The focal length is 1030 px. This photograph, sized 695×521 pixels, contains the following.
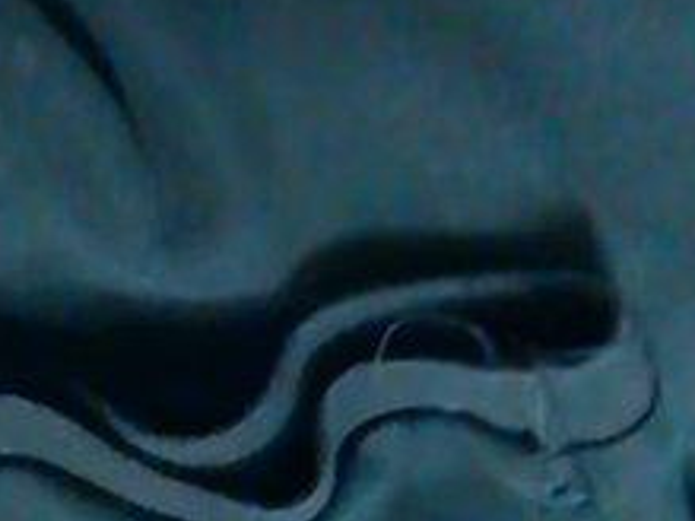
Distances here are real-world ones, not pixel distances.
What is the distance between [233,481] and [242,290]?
2.9 centimetres

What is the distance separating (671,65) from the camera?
16.9cm

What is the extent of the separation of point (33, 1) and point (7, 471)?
6.9 centimetres

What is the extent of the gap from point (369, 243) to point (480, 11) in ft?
0.123

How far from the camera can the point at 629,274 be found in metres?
0.173

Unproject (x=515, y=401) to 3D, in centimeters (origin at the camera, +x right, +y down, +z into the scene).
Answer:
(2.3, 2.0, 15.4)

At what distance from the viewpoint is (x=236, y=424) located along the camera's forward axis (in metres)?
0.158

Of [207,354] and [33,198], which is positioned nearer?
[33,198]

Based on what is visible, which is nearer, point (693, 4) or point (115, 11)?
point (115, 11)

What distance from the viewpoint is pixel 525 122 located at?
165 millimetres

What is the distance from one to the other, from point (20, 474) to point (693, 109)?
0.117 meters

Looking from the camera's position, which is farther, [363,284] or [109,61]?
[363,284]

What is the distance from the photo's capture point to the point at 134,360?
159 millimetres

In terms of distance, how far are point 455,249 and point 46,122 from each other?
0.066m

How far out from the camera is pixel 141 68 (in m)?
0.143

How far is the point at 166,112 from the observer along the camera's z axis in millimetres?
146

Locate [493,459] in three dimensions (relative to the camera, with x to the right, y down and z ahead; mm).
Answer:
(20, 29, 159)

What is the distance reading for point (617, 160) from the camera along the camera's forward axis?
17.0cm

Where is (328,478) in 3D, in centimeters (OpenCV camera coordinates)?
(-0.4, 3.3, 15.9)

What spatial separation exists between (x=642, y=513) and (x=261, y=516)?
55 mm

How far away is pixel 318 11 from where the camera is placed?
152mm
